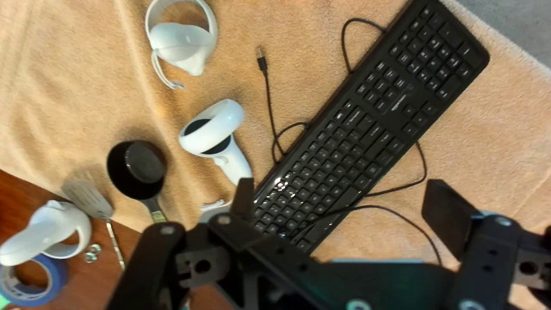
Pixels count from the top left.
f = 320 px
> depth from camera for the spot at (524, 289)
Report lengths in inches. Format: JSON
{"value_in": 20.8}
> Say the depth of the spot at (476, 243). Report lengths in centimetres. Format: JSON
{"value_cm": 9.5}
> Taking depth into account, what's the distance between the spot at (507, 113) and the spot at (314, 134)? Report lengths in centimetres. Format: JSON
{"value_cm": 28.0}
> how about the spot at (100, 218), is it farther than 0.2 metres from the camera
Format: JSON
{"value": true}
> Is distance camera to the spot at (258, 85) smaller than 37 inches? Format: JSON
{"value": true}
